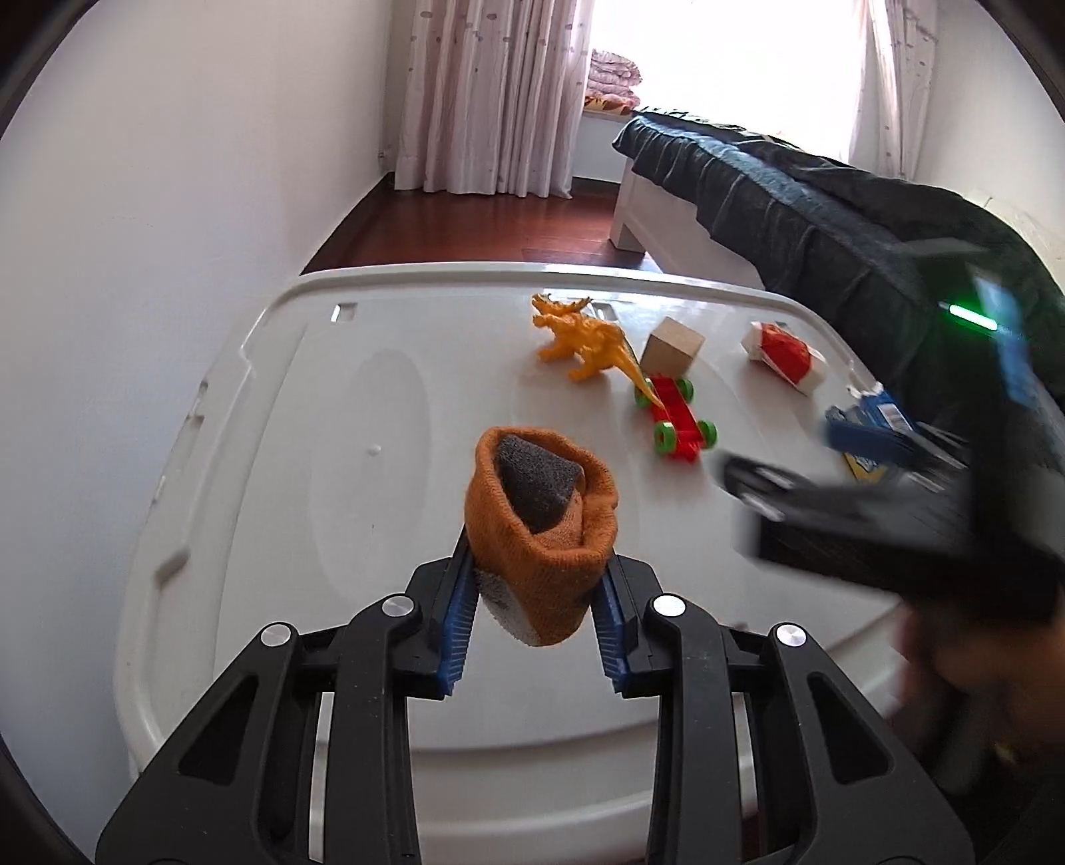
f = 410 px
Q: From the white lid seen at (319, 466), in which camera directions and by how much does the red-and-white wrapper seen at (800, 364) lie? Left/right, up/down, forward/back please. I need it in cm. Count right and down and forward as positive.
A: (35.2, -7.8, 9.1)
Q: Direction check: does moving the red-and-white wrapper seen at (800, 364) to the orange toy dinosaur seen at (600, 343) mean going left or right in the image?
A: left
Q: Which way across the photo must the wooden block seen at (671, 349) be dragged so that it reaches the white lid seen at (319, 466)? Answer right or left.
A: left
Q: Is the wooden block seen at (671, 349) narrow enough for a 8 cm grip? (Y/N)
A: Y
